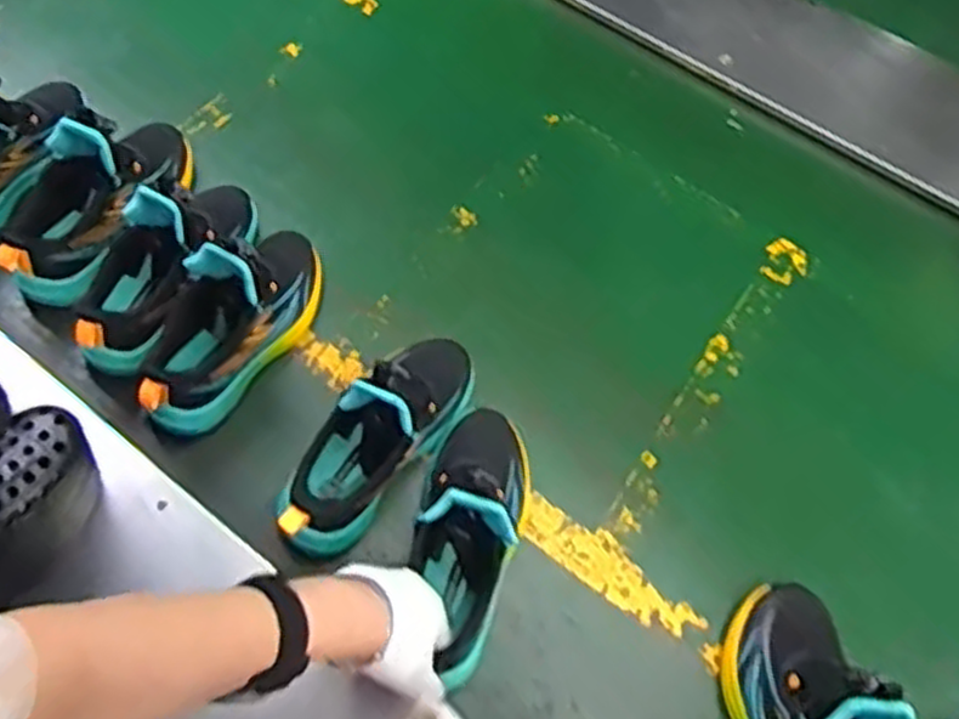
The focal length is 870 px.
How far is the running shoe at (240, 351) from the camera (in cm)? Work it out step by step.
Edge pixels: (277, 231), (191, 439)
True size across the view ≈ 20.1 cm
Apparent size = √((277 - 191)² + (439 - 231)²) = 225 px
Depth = focal length × true size / apparent size = 870 × 20.1 / 225 = 77.7 cm
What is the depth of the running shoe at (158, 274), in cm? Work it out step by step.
Edge pixels: (240, 188), (85, 363)
True size across the view ≈ 21.4 cm
Apparent size = √((240 - 85)² + (363 - 188)²) = 234 px
Depth = focal length × true size / apparent size = 870 × 21.4 / 234 = 79.6 cm
